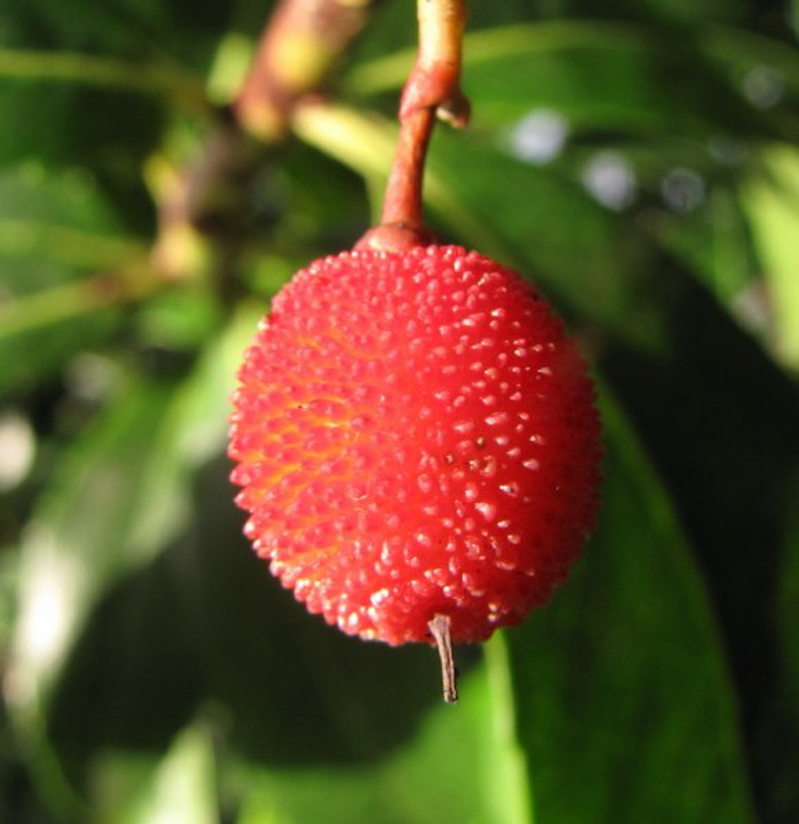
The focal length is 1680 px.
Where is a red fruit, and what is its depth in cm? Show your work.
Pixel: (416, 444)
Opposite edges: (369, 252), (463, 639)
Span in the image = sqrt((463 - 369)^2 + (639 - 252)^2) = 398 px
Physical span: about 1.9 cm
Distance from the camera = focal length * physical span / span in the image = 1680 * 1.9 / 398 = 8.0 cm
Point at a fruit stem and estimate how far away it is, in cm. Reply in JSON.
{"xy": [445, 657], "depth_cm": 8.0}
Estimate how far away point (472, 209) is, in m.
0.120
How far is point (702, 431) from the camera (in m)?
0.113
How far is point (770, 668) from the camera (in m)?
0.106
